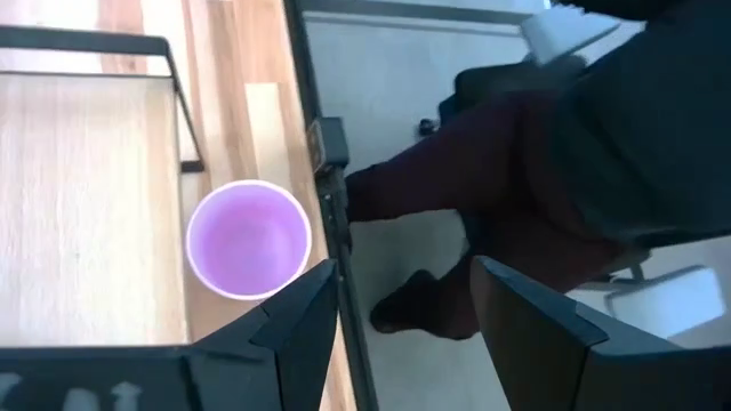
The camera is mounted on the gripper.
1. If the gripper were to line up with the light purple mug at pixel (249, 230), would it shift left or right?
left
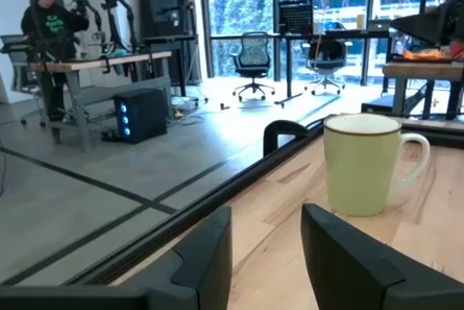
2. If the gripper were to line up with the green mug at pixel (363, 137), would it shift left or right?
right
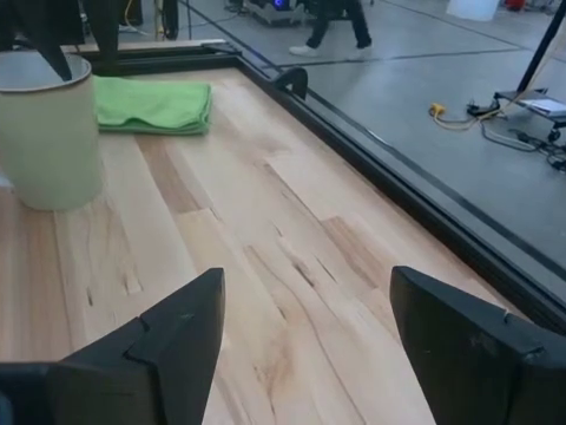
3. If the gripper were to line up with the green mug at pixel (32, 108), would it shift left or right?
left
